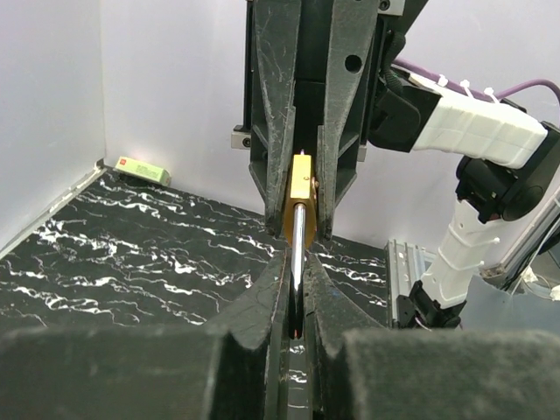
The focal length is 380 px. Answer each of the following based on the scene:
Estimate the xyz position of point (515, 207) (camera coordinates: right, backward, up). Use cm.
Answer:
(29.4, -45.1, 0.3)

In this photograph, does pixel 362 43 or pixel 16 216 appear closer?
pixel 362 43

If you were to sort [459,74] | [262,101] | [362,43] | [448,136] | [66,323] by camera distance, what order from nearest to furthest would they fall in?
[362,43], [262,101], [448,136], [66,323], [459,74]

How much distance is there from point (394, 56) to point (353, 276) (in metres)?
0.601

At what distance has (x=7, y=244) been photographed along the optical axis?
700 millimetres

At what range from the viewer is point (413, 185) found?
848mm

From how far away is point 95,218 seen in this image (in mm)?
799

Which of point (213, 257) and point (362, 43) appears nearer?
point (362, 43)

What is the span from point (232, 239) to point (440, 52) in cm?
55.7

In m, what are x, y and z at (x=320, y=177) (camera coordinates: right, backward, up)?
(0.017, -0.155, 0.013)

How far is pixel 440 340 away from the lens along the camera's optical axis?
0.111ft

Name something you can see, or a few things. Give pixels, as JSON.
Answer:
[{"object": "silver shackle", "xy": [297, 249]}]

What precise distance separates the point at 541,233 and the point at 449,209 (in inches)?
8.03

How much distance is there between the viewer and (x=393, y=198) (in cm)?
87.4

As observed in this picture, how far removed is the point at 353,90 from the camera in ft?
0.552

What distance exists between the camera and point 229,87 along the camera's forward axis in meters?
0.805

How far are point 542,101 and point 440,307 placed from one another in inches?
17.44

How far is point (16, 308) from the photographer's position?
605mm
